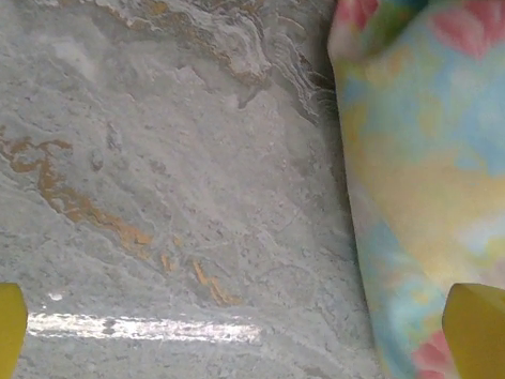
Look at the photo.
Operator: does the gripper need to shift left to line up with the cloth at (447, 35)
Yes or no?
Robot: No.
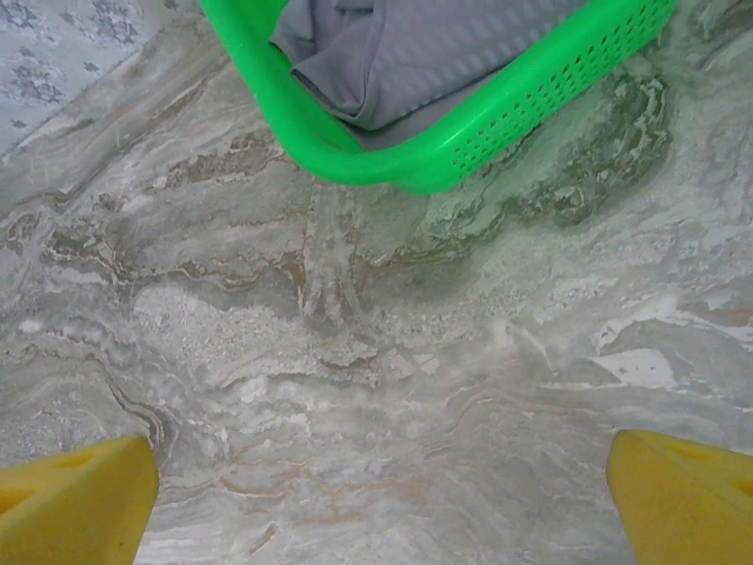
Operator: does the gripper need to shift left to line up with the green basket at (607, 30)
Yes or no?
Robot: No.
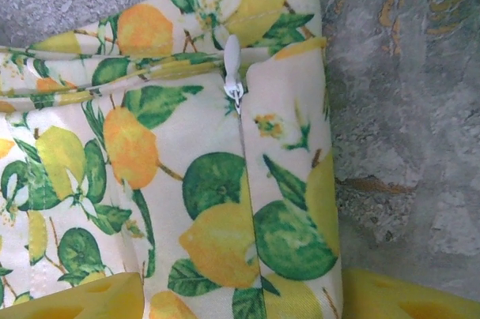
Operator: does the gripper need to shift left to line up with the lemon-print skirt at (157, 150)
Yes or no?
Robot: Yes.
